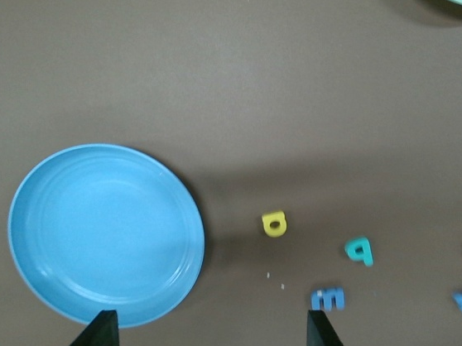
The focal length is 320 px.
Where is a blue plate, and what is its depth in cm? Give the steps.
Position in the image: (105, 234)
Endpoints: (7, 224), (204, 244)
Size in pixels = sqrt((204 - 7)^2 + (244 - 224)^2) = 198 px
Physical size: about 19.8 cm
Distance = focal length * physical size / size in pixels = 320 * 19.8 / 198 = 32.0 cm
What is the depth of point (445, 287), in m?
0.364
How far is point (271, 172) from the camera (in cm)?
33.5
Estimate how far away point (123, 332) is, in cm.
37.4
